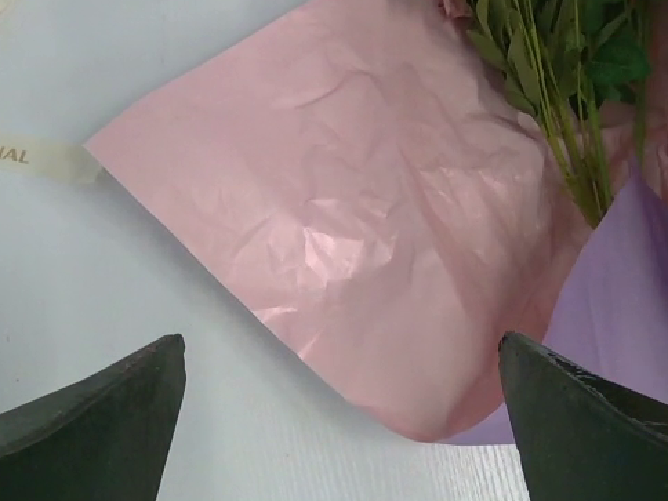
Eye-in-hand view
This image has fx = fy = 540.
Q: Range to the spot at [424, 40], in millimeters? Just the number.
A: 430
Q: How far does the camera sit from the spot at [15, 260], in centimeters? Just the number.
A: 33.8
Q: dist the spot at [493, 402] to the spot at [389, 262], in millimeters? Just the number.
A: 110
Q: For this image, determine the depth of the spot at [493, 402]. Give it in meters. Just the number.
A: 0.320
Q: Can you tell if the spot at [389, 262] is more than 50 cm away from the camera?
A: no
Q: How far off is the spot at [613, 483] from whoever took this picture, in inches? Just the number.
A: 3.3
